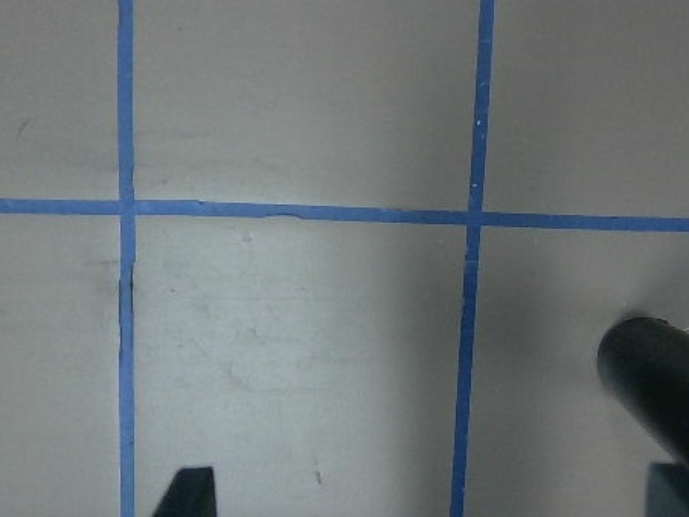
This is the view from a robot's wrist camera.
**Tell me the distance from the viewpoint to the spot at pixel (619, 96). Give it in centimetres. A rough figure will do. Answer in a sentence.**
The camera is separated from the spot at pixel (619, 96) by 48 cm.

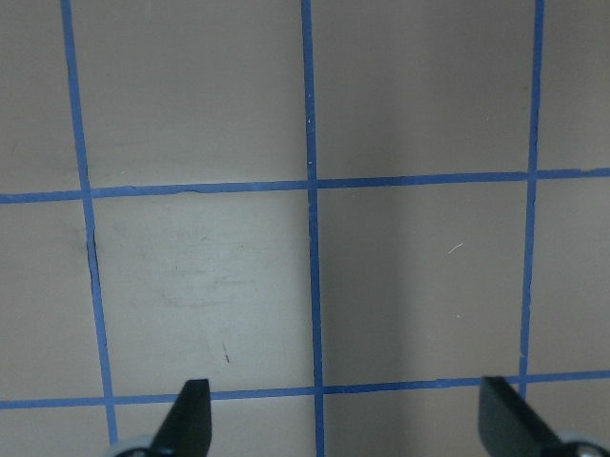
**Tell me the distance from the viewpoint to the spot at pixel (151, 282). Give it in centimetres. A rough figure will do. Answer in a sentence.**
The camera is separated from the spot at pixel (151, 282) by 49 cm.

